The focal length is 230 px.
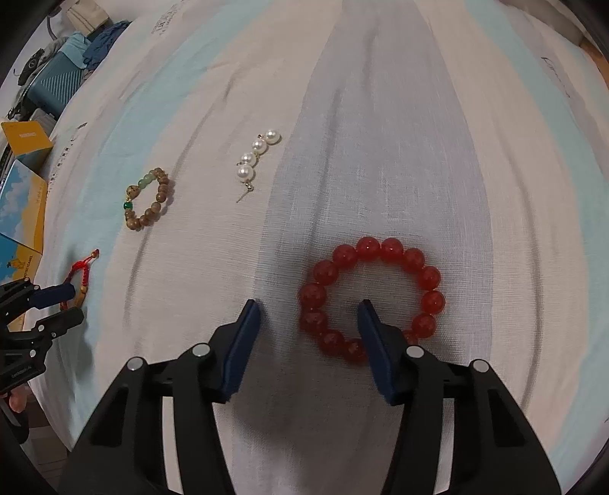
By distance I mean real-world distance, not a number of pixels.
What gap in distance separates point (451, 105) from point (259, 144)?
16.8 centimetres

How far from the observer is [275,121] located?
162mm

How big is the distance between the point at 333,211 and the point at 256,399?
0.12 metres

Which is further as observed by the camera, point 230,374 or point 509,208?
point 509,208

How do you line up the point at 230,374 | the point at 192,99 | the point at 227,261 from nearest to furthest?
the point at 230,374 → the point at 227,261 → the point at 192,99

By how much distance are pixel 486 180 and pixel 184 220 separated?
21.6 cm

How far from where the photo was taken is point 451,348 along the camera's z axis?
10.4 centimetres

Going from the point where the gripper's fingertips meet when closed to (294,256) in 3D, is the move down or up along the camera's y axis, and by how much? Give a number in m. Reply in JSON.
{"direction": "up", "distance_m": 0.032}

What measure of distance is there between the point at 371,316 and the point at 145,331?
0.477ft

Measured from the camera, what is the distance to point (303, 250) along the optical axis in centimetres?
12.9

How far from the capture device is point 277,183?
144 millimetres

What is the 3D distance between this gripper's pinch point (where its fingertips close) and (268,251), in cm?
4.3

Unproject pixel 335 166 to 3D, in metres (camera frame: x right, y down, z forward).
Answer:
(0.016, -0.051, 0.143)

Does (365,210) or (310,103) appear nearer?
(365,210)

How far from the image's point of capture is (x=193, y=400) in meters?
0.05

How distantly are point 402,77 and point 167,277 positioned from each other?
258 millimetres

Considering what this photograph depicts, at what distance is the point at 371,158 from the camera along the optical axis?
142 millimetres

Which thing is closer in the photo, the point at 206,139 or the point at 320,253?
the point at 320,253

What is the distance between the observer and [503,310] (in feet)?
0.34

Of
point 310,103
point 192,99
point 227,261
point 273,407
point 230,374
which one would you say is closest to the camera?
point 230,374

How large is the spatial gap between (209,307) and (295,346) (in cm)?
5.5

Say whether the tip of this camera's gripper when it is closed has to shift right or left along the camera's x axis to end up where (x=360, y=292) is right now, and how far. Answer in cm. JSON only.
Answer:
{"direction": "right", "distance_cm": 2.5}

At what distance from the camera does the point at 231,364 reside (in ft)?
0.23

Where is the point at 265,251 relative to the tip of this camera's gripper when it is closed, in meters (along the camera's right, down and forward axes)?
(-0.027, -0.034, 0.002)

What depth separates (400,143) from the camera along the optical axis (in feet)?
0.47

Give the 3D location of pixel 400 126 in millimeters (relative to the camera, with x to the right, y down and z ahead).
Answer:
(67, -90, 148)

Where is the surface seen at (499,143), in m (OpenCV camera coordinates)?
(0.160, -0.088, 0.135)
